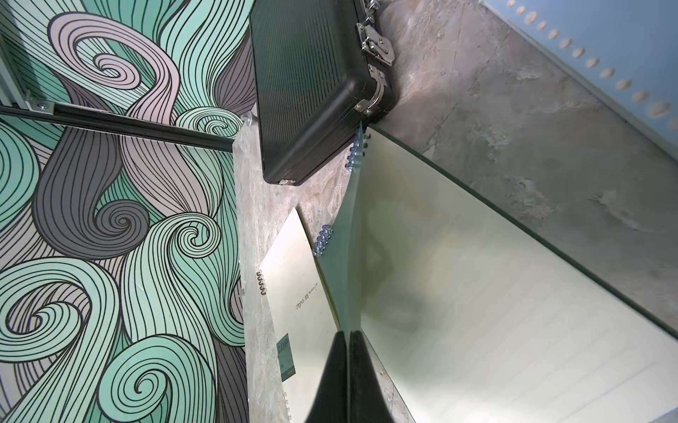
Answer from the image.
1. Depth comparison between the spot at pixel [310, 175] and the spot at pixel [152, 98]: which is farther?
The spot at pixel [152, 98].
2. Depth comparison between the spot at pixel [150, 192] and the spot at pixel [483, 388]: which is farther?
The spot at pixel [150, 192].
3. Depth comparison between the spot at pixel [506, 245] and the spot at pixel [251, 364]: which is farther?
The spot at pixel [251, 364].
4. Find the distance between the spot at pixel [269, 307] and the camera. (in cm) No need to be exact.
About 44cm.
5. The spot at pixel [506, 245] is how far from the spot at pixel [310, 175] in cm? No need to be exact.
About 25cm.
6. Distance from the spot at pixel [152, 98] to the spot at pixel [150, 192] in cm? No need to be exact.
About 20cm.
